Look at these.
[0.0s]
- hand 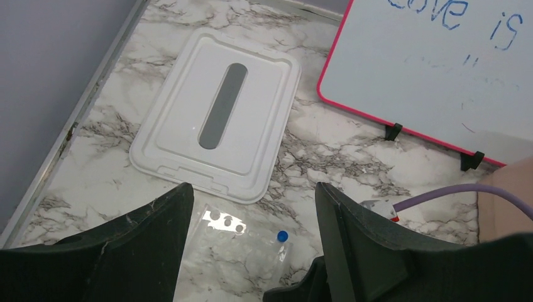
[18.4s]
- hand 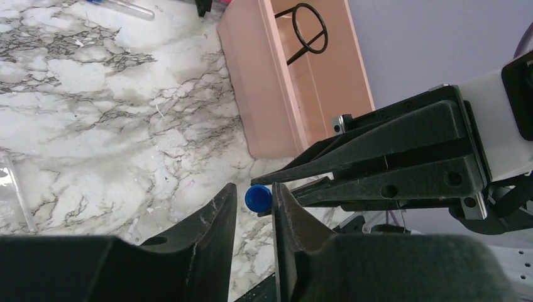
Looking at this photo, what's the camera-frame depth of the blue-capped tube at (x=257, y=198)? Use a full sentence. The photo places the blue-capped tube at (x=257, y=198) at a depth of 13.5 cm.
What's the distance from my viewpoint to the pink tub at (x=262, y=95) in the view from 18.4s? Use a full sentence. The range from the camera to the pink tub at (x=262, y=95) in the view from 18.4s is 39.5 cm.
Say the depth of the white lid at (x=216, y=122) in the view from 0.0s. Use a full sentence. Seen from the camera, the white lid at (x=216, y=122) in the view from 0.0s lies at a depth of 43.7 cm.
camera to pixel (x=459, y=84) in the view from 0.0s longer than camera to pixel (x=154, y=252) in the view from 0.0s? Yes
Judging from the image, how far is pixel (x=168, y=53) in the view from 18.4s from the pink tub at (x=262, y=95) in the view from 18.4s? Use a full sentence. The segment joining pixel (x=168, y=53) in the view from 18.4s and the pink tub at (x=262, y=95) in the view from 18.4s has a length of 15.3 cm.
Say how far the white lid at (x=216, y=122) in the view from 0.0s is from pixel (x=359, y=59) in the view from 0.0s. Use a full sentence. The Euclidean distance from the white lid at (x=216, y=122) in the view from 0.0s to pixel (x=359, y=59) in the view from 0.0s measures 25.3 cm.
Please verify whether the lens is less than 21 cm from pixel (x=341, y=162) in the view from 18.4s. Yes
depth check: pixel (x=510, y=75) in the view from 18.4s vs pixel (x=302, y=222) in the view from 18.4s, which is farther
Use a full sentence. Of the pair pixel (x=510, y=75) in the view from 18.4s and pixel (x=302, y=222) in the view from 18.4s, the one farther out is pixel (x=510, y=75) in the view from 18.4s.
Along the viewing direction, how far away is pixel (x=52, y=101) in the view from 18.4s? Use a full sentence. Seen from the camera, pixel (x=52, y=101) in the view from 18.4s lies at a depth of 30.3 cm.
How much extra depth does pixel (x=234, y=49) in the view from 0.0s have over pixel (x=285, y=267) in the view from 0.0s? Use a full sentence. Behind pixel (x=285, y=267) in the view from 0.0s, at a greater camera distance, sits pixel (x=234, y=49) in the view from 0.0s, by 10.7 cm.
